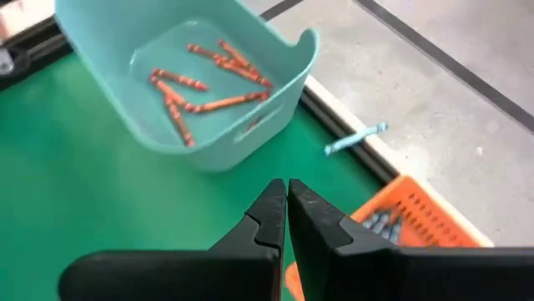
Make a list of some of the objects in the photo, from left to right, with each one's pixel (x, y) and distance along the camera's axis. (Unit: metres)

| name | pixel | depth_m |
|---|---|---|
| teal plastic bin | [120, 42] | 0.368 |
| orange crayon | [182, 79] | 0.376 |
| orange crayon | [183, 128] | 0.349 |
| orange crayon | [192, 48] | 0.398 |
| orange crayon | [223, 63] | 0.382 |
| orange crayon | [239, 99] | 0.360 |
| orange crayon | [241, 60] | 0.380 |
| light blue crayon | [344, 143] | 0.309 |
| gray crayon | [396, 228] | 0.282 |
| orange plastic basket | [425, 222] | 0.267 |

